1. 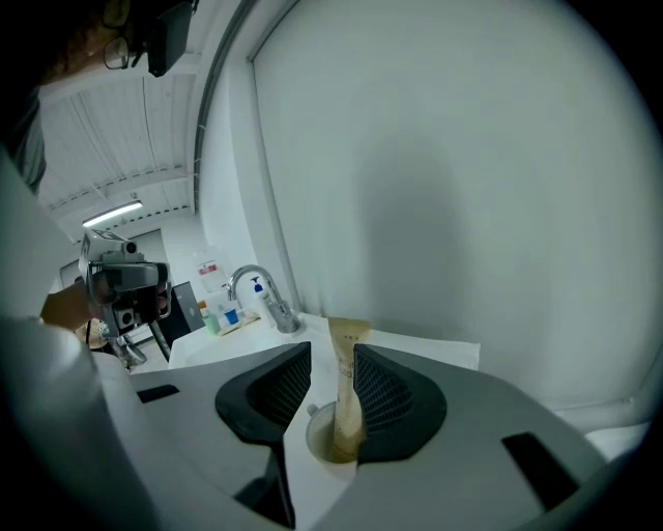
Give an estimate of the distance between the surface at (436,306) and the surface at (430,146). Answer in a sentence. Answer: It's about 0.38 m.
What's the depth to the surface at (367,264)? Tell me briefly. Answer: 0.46 m.
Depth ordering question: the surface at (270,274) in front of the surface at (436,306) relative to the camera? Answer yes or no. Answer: No
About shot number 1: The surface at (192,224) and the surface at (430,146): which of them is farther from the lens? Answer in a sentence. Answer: The surface at (192,224) is further away.
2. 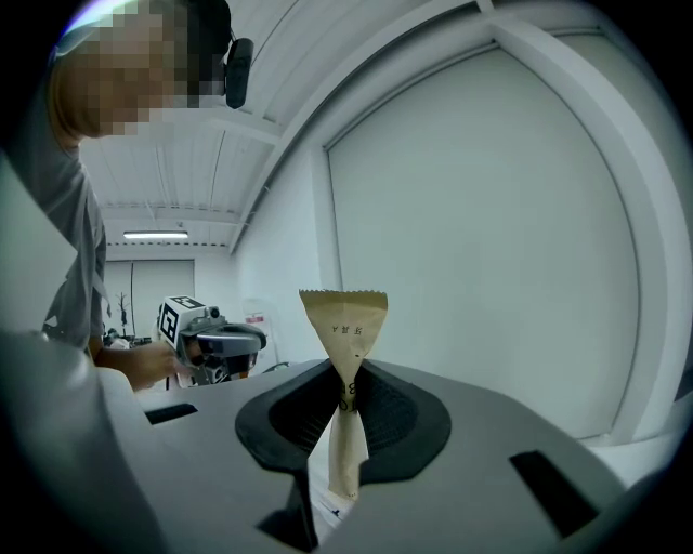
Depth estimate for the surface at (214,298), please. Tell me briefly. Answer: Estimated at 3.09 m.
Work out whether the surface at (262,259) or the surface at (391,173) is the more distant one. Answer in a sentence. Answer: The farther one is the surface at (262,259).
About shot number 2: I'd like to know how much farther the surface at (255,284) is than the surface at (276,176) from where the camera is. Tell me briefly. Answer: About 0.51 m further away.
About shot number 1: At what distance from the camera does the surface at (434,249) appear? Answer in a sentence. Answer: Its depth is about 0.32 m.
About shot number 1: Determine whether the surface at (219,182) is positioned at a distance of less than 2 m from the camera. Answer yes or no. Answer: Yes
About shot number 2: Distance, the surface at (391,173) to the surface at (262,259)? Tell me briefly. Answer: Close to 1.65 m.
